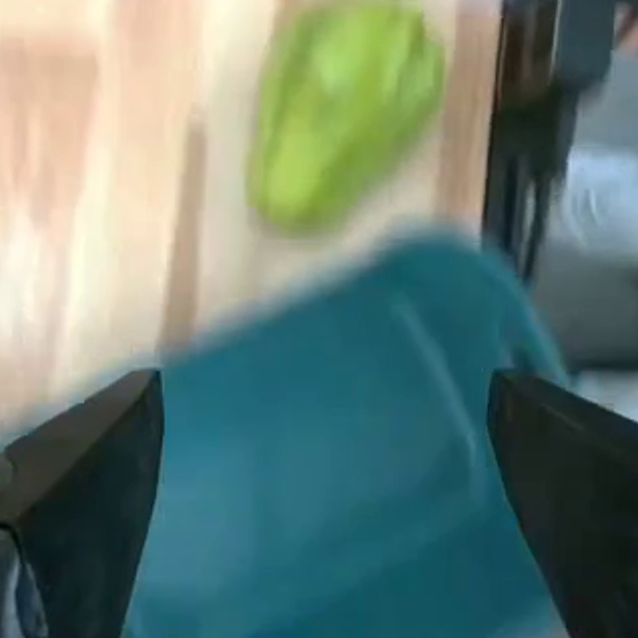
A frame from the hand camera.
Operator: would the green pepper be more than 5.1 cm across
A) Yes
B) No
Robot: A) Yes
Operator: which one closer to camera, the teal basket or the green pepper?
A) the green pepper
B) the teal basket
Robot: A) the green pepper
